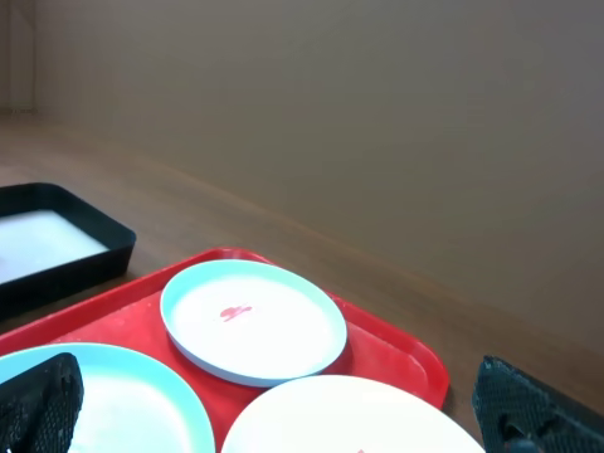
Prompt: Which of the point at (131, 122) and the point at (478, 173) is at the front, depth-wise?
Response: the point at (478, 173)

Prompt: Please tell me the depth of the point at (526, 337) as seen from the camera.
Response: 53.7 cm

Prompt: distance camera the point at (256, 264)
Response: 48.0 cm

Prompt: depth from camera for the point at (384, 110)
Response: 58.6 cm

Prompt: Please tell me whether the point at (485, 93) or the point at (262, 337) is farther from the camera.
Response: the point at (485, 93)

